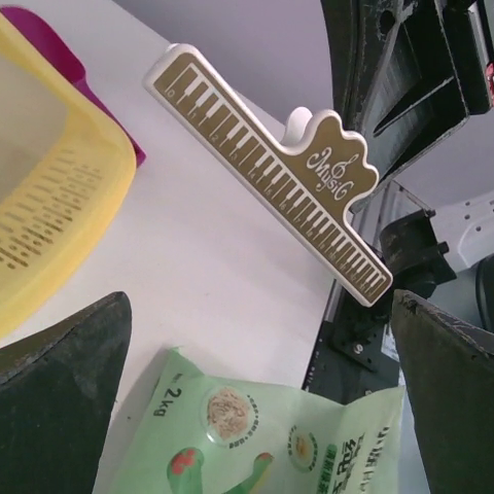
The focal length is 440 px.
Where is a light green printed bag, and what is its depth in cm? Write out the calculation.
Position in the image: (234, 436)
Edges: (141, 421), (399, 421)
Span in pixels = 399 - 141 = 258 px
Real span ≈ 19.6 cm
Distance from the camera = focal length × real span / span in pixels = 440 × 19.6 / 258 = 33.4 cm
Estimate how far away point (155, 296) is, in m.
0.451
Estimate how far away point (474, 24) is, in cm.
19.0
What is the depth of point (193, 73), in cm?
13.9
